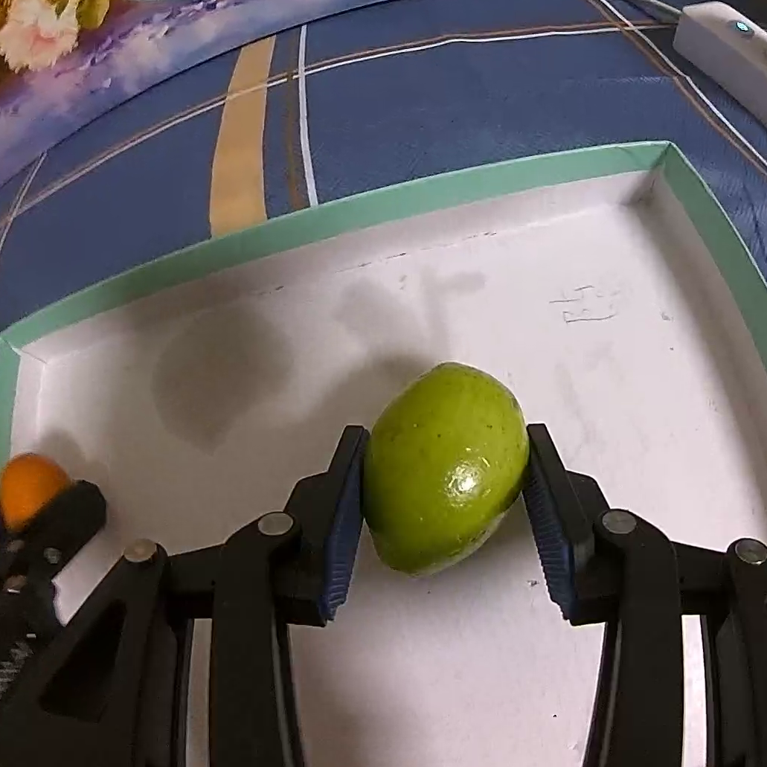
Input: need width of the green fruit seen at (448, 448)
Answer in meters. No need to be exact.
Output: 0.04 meters
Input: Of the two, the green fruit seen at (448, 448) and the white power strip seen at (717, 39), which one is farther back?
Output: The white power strip
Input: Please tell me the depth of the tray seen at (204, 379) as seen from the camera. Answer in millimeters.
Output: 145 millimeters
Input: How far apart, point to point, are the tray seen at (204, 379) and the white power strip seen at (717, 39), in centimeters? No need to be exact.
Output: 29 centimeters
